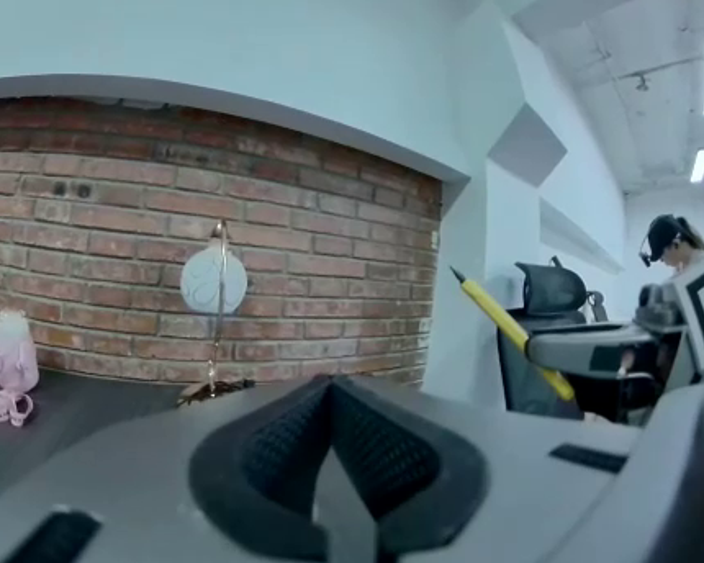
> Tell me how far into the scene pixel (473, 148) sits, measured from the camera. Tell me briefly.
The distance between the lens and pixel (473, 148) is 71.5 centimeters.
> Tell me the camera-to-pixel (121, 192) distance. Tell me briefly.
Relative to the camera, pixel (121, 192) sits at a depth of 40.1 centimeters.
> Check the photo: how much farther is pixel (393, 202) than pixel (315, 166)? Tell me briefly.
Along the optical axis, pixel (393, 202) is offset behind pixel (315, 166) by 13.8 centimeters.
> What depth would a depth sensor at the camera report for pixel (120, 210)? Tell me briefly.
The z-distance from the camera to pixel (120, 210) is 40.5 centimeters.
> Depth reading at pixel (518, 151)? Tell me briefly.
Pixel (518, 151) lies at roughly 69.5 centimeters from the camera.
